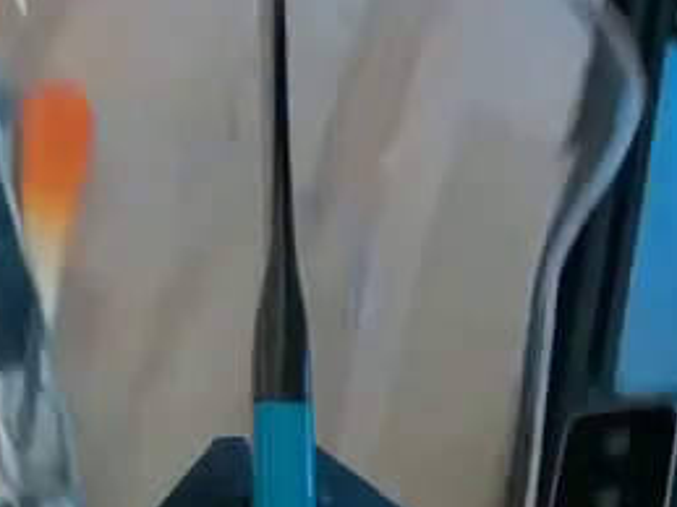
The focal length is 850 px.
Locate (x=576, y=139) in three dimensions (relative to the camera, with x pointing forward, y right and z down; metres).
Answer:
(0.348, 0.088, -0.042)

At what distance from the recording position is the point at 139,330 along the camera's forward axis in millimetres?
247

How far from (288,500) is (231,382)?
0.584ft

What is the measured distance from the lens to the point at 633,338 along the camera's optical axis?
1.071ft

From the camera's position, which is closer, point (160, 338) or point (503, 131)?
point (160, 338)

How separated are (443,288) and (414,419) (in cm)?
4.8

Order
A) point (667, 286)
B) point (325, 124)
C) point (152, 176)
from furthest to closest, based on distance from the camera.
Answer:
1. point (667, 286)
2. point (325, 124)
3. point (152, 176)

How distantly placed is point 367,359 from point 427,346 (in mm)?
23

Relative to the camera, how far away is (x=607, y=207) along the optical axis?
1.123 ft

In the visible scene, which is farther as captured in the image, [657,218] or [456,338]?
[657,218]

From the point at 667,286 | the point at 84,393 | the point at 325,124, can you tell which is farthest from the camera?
the point at 667,286

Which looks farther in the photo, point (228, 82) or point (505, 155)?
point (505, 155)

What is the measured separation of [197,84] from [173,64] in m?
0.011

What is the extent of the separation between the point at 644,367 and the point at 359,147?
5.09 inches

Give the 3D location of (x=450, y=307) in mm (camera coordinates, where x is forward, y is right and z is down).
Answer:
(298, 36, 19)

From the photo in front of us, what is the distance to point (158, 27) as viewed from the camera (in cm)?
28.7

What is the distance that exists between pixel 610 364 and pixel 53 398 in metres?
0.195

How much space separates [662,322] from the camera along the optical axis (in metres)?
0.337

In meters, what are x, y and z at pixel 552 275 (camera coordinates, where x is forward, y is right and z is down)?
(0.321, 0.074, 0.009)

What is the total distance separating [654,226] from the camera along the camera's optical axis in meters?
0.351

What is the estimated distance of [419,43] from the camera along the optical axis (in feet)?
1.091

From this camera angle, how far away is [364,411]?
271 mm

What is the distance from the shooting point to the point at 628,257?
339mm
